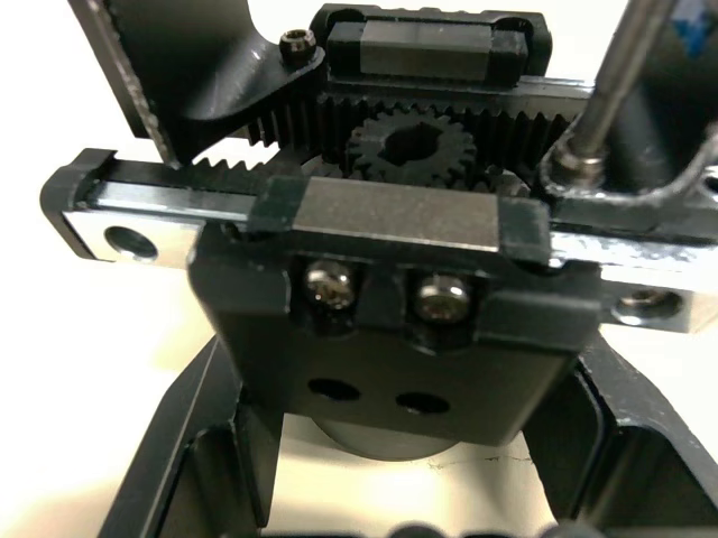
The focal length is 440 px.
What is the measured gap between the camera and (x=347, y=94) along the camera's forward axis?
6.6 centimetres

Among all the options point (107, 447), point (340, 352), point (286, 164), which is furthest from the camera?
point (107, 447)

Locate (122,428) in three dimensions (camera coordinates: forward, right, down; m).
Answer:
(0.095, -0.050, 0.034)

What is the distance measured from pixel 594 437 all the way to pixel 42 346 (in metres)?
0.120

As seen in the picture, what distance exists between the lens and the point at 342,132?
0.226 feet

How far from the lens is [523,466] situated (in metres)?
0.089

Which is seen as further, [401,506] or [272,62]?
[401,506]

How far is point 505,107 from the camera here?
0.199 feet

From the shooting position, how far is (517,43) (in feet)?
0.213

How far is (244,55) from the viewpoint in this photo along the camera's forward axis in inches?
2.38

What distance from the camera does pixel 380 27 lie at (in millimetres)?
66

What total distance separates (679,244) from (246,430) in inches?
2.29

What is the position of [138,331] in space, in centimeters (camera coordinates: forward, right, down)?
(10.9, -5.4, 1.6)

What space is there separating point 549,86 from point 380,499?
7.8 centimetres

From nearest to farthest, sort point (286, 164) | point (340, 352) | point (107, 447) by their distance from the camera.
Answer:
1. point (340, 352)
2. point (286, 164)
3. point (107, 447)

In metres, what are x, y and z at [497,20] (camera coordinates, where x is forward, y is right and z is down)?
(0.067, 0.021, -0.037)

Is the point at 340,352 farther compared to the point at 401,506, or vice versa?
the point at 401,506

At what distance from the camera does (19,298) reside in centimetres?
11.8

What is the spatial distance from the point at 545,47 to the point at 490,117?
0.056 feet

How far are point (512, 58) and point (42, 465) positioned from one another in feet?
0.379

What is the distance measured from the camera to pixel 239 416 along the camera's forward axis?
60 millimetres

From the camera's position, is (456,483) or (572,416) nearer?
(572,416)

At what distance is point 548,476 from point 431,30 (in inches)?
2.80
